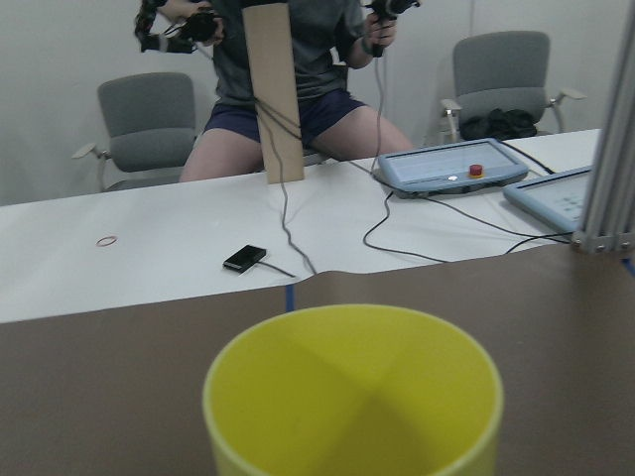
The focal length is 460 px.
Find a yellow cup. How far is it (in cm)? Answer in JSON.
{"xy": [349, 389], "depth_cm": 13.1}
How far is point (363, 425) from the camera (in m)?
0.13
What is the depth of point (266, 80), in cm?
101.0
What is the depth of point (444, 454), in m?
0.12
